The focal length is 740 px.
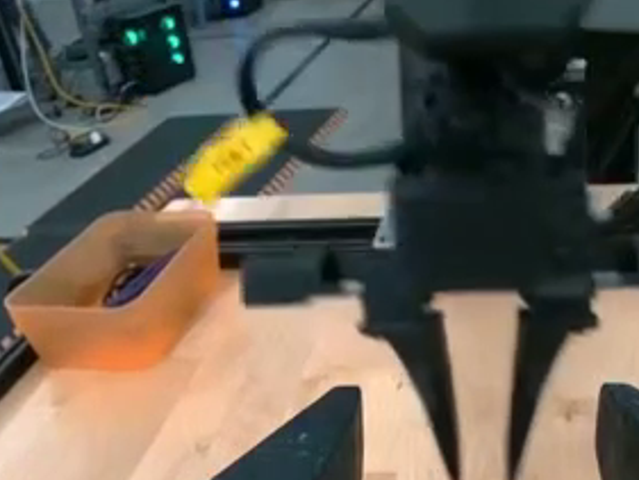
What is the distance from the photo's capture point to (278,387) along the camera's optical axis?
0.588 metres

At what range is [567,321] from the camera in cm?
25.7

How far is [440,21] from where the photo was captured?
0.649 ft

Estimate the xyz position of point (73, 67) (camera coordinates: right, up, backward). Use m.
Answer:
(-1.492, 1.055, -4.843)

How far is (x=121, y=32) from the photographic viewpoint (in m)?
4.844

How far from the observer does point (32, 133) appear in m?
4.438

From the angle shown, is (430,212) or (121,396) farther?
(121,396)

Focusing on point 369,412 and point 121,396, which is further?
point 121,396

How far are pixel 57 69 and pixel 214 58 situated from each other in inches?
44.55

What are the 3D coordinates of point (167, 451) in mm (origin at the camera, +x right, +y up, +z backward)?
(-109, -154, -539)

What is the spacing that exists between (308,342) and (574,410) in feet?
0.776

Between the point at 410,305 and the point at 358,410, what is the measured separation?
172 millimetres

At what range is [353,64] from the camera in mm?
4841

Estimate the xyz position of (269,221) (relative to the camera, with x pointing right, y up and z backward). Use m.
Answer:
(-0.052, 0.019, -0.831)

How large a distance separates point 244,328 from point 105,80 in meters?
4.446

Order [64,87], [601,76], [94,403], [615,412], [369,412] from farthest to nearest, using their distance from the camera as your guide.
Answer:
1. [64,87]
2. [601,76]
3. [94,403]
4. [369,412]
5. [615,412]

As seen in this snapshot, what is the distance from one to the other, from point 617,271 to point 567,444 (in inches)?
9.99

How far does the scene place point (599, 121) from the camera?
97.2cm

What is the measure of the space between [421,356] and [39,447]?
401 millimetres

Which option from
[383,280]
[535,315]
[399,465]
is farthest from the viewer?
[399,465]

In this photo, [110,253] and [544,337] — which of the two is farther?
[110,253]

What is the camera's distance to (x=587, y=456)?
46.1 cm

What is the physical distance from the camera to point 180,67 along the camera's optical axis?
5.089m
